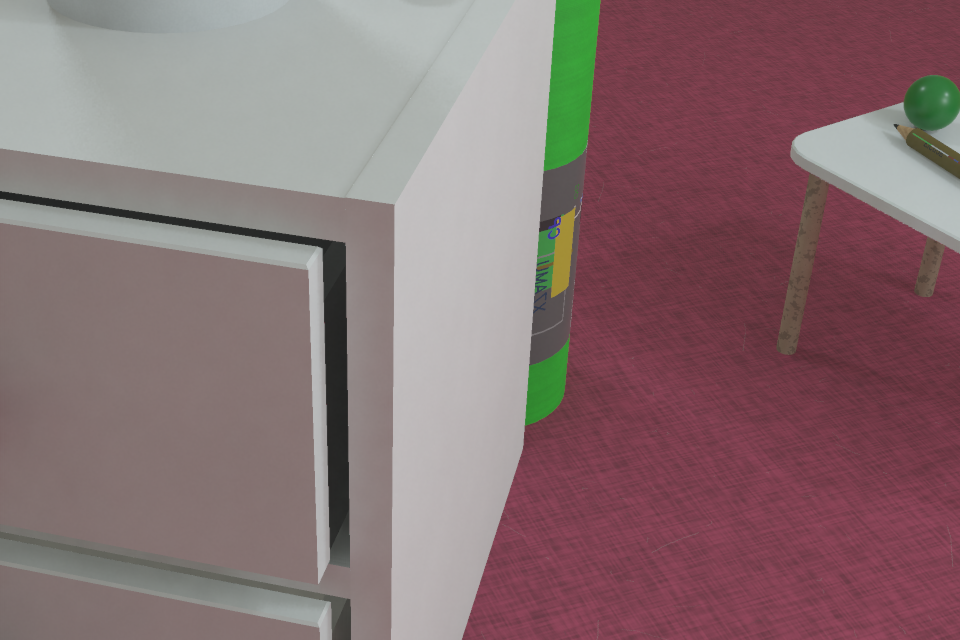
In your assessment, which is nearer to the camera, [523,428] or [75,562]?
[75,562]

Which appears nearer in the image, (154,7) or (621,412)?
(154,7)

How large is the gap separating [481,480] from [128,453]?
214 mm

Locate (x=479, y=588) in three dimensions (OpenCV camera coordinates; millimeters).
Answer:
(0, 126, 648)

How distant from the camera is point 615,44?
4.020 feet

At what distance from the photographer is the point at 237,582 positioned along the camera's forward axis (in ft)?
2.037

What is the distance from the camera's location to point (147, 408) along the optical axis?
411 mm

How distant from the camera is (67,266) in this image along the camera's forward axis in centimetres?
38.9

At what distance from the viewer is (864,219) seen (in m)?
0.970

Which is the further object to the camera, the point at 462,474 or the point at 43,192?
the point at 462,474

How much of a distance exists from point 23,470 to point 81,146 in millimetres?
111

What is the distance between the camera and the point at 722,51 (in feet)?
4.008

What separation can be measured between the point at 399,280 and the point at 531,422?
0.378m

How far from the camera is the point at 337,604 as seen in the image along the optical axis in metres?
0.483

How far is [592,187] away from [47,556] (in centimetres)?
60.1

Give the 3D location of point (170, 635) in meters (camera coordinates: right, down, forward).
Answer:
(-0.104, 0.106, 0.462)

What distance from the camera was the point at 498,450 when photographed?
0.644 metres
